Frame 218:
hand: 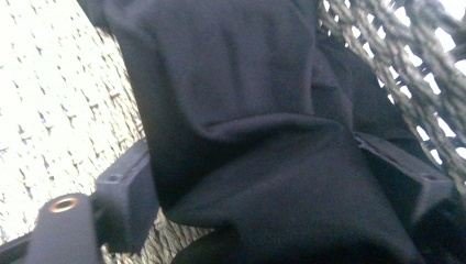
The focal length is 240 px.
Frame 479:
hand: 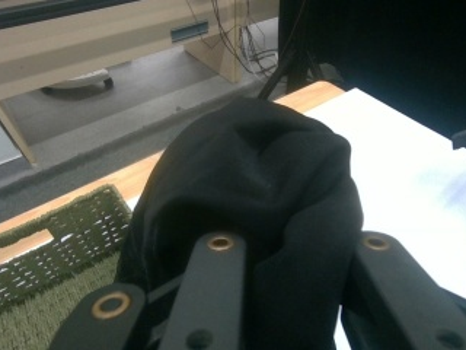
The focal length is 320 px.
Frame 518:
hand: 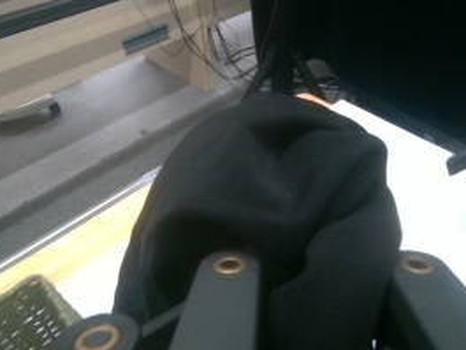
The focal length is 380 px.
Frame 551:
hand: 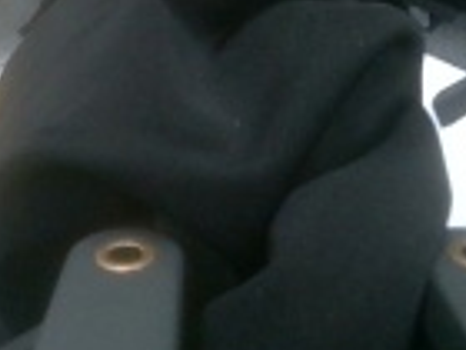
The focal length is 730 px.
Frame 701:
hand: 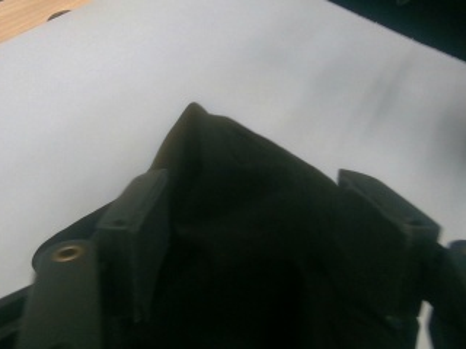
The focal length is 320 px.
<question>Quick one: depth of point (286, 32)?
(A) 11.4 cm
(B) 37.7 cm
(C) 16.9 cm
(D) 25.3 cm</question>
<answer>(B)</answer>
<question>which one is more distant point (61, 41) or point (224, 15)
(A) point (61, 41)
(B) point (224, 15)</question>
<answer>(B)</answer>
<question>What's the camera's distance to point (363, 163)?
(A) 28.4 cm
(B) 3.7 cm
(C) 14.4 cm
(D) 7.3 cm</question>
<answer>(A)</answer>
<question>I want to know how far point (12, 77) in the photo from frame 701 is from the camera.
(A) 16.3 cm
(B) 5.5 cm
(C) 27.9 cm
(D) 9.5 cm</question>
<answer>(C)</answer>
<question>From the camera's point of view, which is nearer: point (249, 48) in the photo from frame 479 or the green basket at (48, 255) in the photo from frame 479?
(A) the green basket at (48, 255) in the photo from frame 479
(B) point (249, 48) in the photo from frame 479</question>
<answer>(A)</answer>
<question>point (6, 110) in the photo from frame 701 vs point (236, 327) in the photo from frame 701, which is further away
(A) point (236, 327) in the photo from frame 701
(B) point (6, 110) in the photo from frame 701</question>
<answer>(B)</answer>
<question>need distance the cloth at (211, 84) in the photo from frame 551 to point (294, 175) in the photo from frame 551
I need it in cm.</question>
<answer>1.6 cm</answer>
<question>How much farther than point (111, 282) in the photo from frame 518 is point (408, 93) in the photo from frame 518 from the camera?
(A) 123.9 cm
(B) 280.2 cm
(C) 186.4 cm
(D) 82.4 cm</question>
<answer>(D)</answer>
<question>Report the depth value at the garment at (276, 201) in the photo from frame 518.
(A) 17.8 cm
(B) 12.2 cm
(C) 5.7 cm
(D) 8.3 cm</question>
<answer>(D)</answer>
